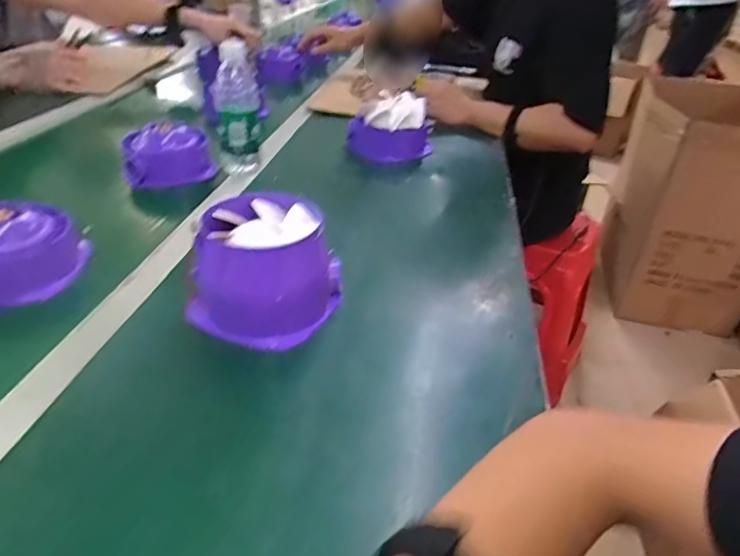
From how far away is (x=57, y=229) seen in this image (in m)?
0.564

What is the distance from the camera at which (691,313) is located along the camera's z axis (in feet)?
5.426

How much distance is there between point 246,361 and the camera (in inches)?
18.55

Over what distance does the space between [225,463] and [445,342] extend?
0.216 metres

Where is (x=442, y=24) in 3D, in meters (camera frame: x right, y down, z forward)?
(0.203, -0.712, 1.467)

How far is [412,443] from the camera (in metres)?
0.411

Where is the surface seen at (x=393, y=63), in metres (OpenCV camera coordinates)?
(0.059, -0.544, 1.322)

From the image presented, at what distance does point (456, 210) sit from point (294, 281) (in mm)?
320

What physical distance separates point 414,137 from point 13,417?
2.251ft

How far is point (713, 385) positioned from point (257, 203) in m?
0.878

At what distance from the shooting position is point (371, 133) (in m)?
0.877

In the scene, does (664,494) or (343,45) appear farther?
(343,45)

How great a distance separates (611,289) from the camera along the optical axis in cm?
164.7

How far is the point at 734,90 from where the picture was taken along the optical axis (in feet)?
4.618

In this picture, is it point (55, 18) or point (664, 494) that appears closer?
point (664, 494)

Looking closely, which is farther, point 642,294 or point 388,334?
point 642,294

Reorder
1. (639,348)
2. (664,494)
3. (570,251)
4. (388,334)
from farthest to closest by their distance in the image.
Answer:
(639,348) > (570,251) > (388,334) > (664,494)

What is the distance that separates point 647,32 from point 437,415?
244.7 cm

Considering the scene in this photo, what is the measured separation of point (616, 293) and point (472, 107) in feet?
3.048

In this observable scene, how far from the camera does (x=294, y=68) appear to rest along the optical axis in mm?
1285

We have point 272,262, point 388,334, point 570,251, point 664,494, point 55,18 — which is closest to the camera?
point 664,494

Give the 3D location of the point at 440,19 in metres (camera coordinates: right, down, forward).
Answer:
(0.200, -0.730, 1.471)

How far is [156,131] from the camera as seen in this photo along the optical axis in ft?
2.557
